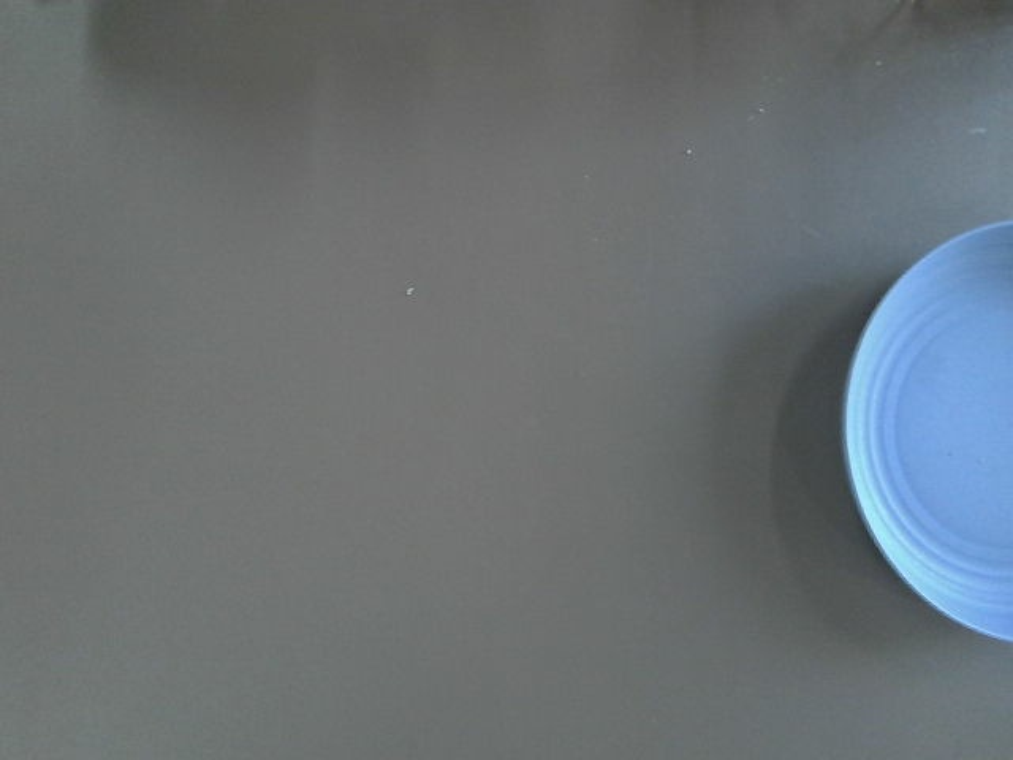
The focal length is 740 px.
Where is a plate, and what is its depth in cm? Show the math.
Position in the image: (952, 428)
Endpoints: (927, 254), (927, 602)
Size in the image = 602 - 254 = 348 px
Real size: about 18.1 cm
Depth = focal length * real size / size in the image = 740 * 18.1 / 348 = 38.5 cm
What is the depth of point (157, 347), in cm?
37.6
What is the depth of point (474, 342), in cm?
39.0
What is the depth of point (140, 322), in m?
0.377
